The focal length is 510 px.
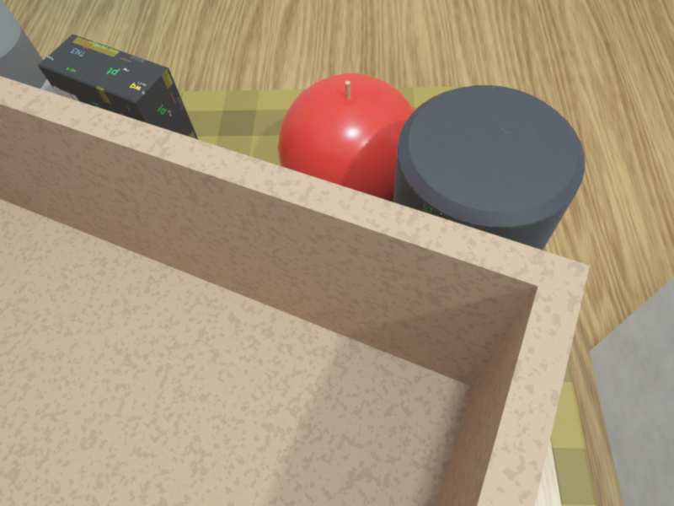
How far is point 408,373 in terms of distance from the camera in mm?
268

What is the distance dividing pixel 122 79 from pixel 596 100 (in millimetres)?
1172

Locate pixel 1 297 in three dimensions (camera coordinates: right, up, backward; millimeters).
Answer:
(-198, -26, -303)

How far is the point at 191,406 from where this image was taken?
266 millimetres

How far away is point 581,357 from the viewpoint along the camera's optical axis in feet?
2.900

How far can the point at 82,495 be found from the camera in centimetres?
24.7

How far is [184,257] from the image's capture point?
0.283 meters

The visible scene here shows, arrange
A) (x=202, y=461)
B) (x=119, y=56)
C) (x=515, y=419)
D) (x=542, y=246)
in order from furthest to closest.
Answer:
(x=119, y=56) → (x=202, y=461) → (x=542, y=246) → (x=515, y=419)

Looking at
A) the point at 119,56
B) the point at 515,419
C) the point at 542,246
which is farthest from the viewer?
the point at 119,56

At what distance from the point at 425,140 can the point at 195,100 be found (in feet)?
0.769

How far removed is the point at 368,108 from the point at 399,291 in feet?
0.352

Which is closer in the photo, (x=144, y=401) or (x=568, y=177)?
(x=568, y=177)

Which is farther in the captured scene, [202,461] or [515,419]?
[202,461]

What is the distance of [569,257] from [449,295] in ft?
2.905

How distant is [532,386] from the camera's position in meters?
0.146

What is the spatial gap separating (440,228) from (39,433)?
23.0 centimetres

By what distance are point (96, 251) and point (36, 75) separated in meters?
0.118

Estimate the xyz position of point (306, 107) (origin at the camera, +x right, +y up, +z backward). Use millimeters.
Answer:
(-16, 77, -272)

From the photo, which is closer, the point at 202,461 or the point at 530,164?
the point at 530,164

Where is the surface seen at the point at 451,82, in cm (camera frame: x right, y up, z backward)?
(27.4, 40.9, -123.0)

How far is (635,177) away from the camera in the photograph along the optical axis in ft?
3.492

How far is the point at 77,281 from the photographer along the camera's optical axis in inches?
12.05

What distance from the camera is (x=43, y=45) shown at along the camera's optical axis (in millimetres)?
1379
